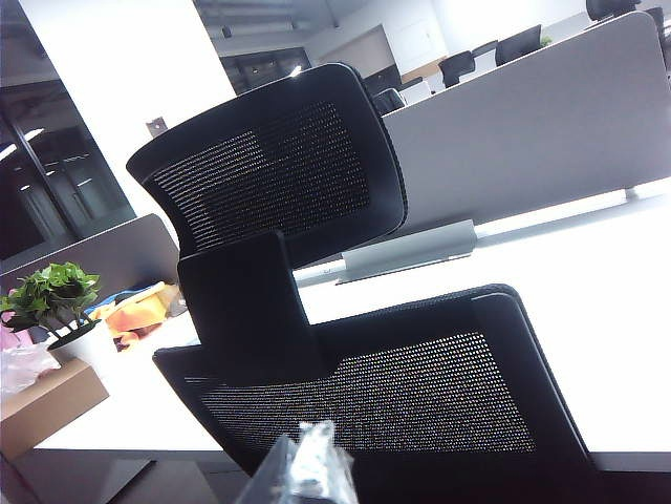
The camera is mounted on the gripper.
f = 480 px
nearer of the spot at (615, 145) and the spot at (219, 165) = the spot at (219, 165)
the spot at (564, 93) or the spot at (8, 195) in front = the spot at (564, 93)
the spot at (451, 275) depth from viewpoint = 1083 mm
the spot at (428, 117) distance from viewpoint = 1172 mm
